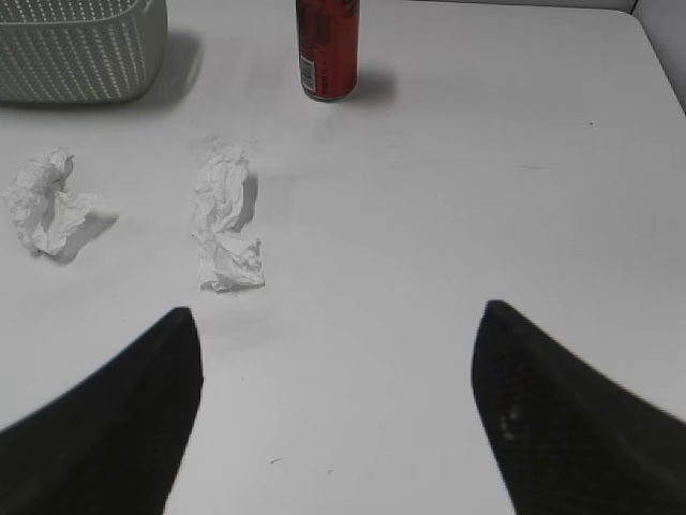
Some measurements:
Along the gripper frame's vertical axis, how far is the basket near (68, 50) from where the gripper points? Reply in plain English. In gripper coordinates, the vertical delta from the gripper's pointing axis to the basket is 0.032 m up.
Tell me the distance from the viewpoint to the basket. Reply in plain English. The range from the camera to the basket is 0.445 m.
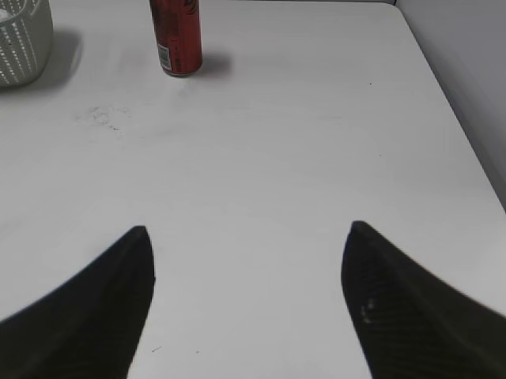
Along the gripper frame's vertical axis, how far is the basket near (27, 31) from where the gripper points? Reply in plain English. In gripper coordinates, the vertical delta from the gripper's pointing axis to the basket is 0.039 m up.
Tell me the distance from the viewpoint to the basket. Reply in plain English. The range from the camera to the basket is 0.433 m.
